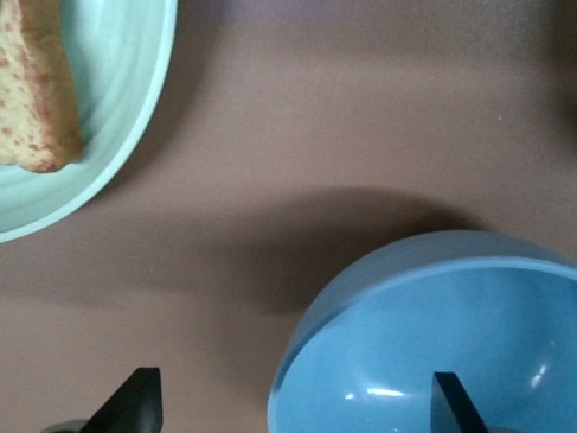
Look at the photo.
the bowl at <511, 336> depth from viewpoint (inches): 7.5
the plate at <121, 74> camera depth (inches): 6.1
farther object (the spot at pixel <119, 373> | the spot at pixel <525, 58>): spot at pixel <119, 373>
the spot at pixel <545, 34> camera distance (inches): 5.9
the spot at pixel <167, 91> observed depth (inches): 6.6
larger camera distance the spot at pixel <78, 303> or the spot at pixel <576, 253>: spot at pixel <78, 303>
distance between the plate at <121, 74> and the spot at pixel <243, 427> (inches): 7.3
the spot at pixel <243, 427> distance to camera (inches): 9.7
